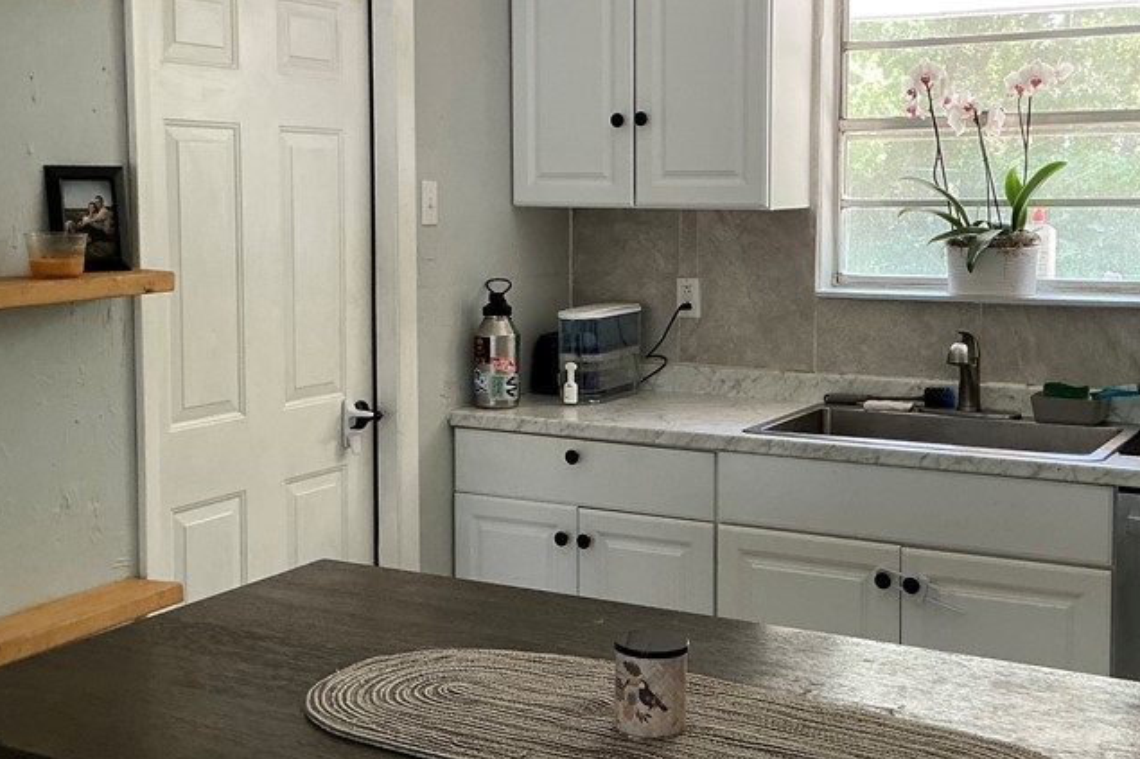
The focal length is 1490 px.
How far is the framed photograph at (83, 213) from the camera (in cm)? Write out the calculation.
Opposite edges: (87, 166), (87, 270)
Physical size: about 19.3 cm
Apparent size = 270 - 166 = 104 px
Depth = focal length * physical size / apparent size = 1490 * 19.3 / 104 = 276.5 cm
